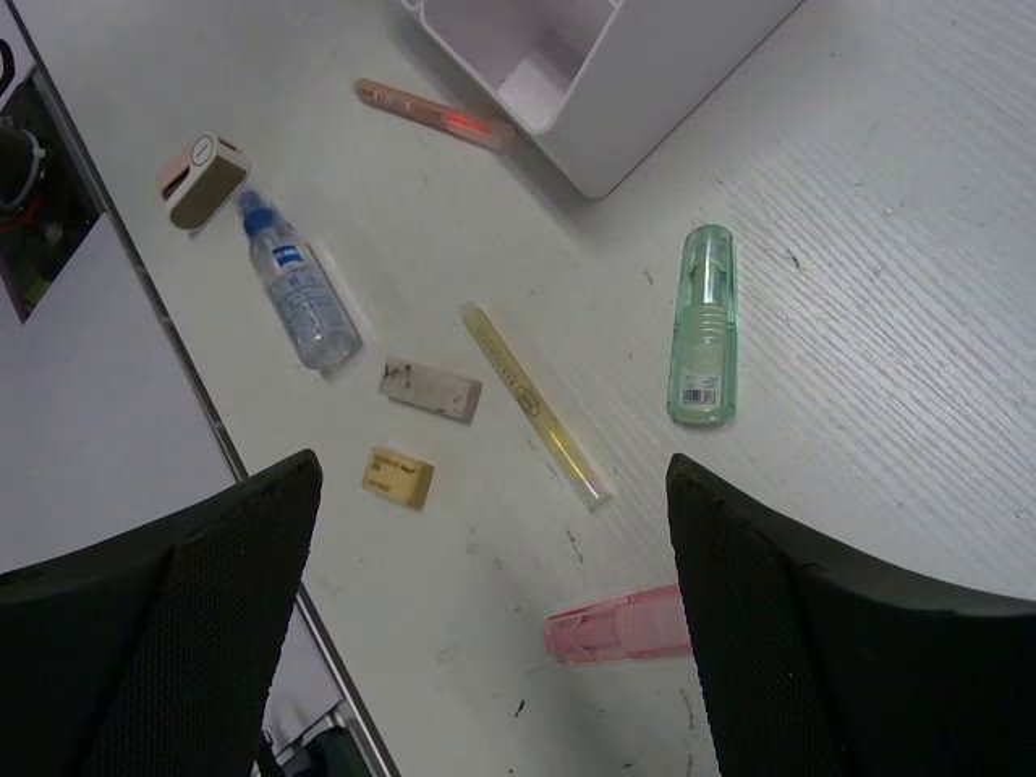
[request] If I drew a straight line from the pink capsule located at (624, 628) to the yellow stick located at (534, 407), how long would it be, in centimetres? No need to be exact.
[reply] 10 centimetres
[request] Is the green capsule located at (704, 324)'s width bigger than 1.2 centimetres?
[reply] yep
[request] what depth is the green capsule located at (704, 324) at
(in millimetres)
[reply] 261 millimetres
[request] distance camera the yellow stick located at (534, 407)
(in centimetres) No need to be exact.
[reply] 29 centimetres
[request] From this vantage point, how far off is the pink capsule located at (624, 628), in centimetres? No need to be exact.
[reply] 26 centimetres
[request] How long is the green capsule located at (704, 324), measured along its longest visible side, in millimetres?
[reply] 86 millimetres
